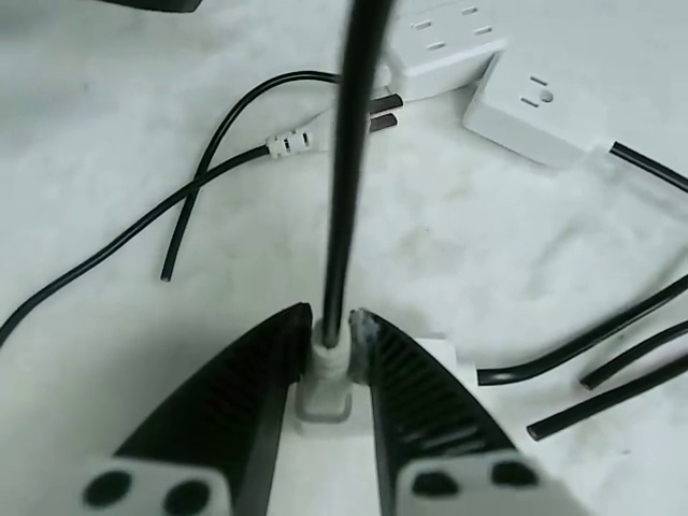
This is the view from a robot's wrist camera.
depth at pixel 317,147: 7 inches
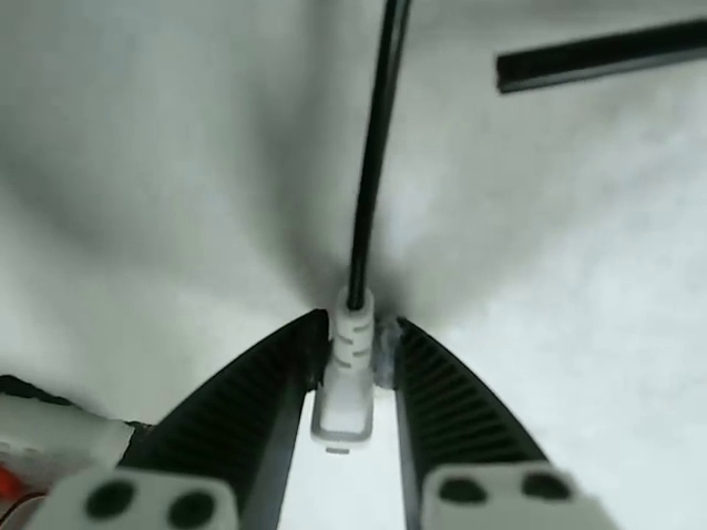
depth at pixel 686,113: 3 inches
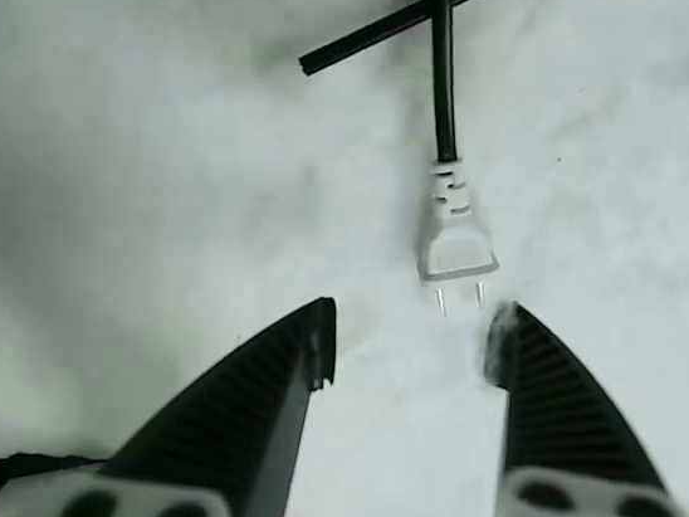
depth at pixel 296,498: 9 inches
